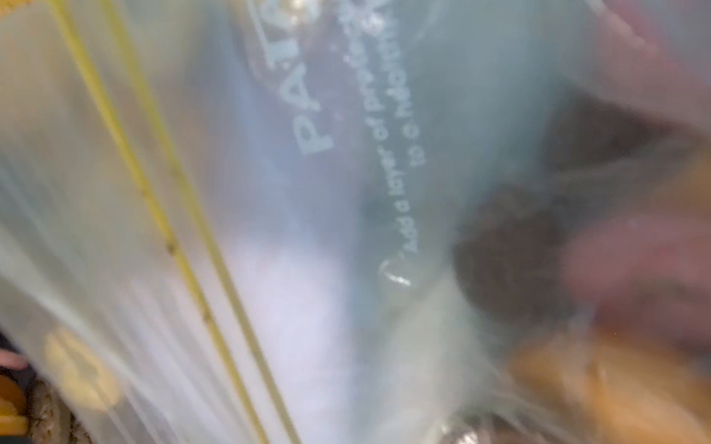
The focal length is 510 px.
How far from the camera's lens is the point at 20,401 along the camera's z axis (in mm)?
148

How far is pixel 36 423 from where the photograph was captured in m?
0.150

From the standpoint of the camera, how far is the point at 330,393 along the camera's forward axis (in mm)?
137

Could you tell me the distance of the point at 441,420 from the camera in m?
0.135

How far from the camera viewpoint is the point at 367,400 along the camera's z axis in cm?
13.7

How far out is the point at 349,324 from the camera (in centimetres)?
13.1

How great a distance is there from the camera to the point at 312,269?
12.7 cm

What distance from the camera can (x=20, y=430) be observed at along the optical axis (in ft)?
0.476
